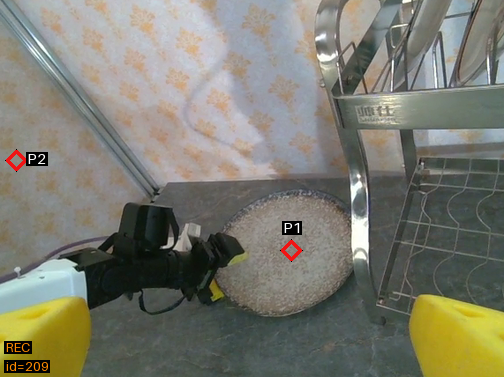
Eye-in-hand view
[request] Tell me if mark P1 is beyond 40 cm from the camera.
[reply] Yep
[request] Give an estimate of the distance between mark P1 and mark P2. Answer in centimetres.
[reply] 58.8
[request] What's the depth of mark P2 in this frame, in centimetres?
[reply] 70.2
